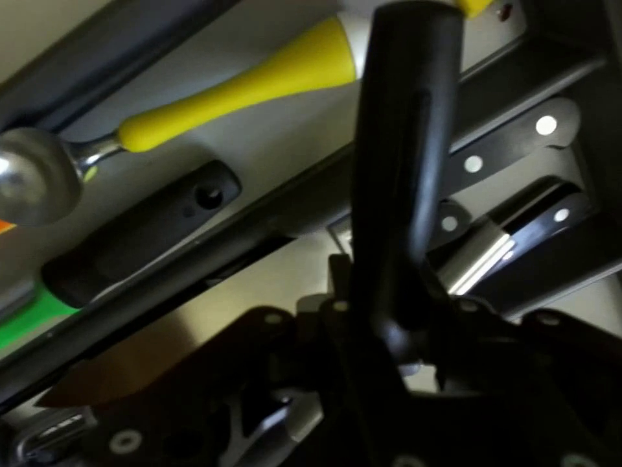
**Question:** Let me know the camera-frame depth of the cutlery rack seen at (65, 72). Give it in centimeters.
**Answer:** 19.7 centimeters.

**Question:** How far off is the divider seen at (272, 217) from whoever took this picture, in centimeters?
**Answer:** 24.0 centimeters.

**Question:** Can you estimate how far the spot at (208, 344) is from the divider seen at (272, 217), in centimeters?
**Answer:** 13.5 centimeters.

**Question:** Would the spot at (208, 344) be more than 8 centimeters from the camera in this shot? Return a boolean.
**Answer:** True

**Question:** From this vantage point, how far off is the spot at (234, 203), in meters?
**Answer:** 0.250 meters.

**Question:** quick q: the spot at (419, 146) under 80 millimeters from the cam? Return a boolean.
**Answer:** False

